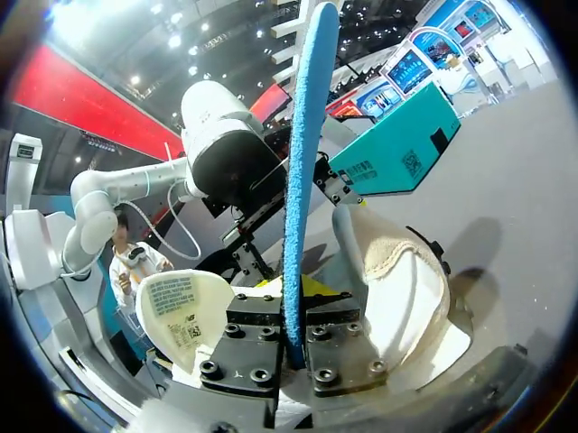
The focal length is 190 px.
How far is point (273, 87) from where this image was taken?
611.0 cm

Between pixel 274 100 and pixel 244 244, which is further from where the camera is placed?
pixel 274 100

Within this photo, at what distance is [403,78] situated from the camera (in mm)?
4689

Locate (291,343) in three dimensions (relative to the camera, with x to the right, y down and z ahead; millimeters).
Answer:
(-1, 62, 71)

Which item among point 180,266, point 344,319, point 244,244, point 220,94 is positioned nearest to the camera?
point 344,319

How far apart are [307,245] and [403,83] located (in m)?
7.28

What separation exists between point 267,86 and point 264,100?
0.73 meters

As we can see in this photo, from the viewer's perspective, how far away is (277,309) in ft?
0.25

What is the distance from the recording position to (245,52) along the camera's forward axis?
4.39 meters

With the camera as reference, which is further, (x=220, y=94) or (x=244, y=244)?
(x=220, y=94)

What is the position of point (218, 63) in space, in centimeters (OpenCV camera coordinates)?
(-225.6, -434.5, 423.5)

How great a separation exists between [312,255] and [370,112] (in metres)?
7.43

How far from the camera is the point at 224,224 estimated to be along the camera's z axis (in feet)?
8.30

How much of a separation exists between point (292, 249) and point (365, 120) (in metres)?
3.17

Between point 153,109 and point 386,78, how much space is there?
8.03 metres

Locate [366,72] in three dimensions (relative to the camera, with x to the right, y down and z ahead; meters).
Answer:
(2.988, -5.540, 6.002)

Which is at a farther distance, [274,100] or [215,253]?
[274,100]

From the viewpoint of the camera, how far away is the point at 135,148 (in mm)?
4062

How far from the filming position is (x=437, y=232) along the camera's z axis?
0.580 feet

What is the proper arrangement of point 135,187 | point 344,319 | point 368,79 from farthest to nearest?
point 368,79 → point 135,187 → point 344,319

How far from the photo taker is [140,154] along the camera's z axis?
4.43m

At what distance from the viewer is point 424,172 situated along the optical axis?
311 millimetres

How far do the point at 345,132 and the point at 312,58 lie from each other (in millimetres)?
765
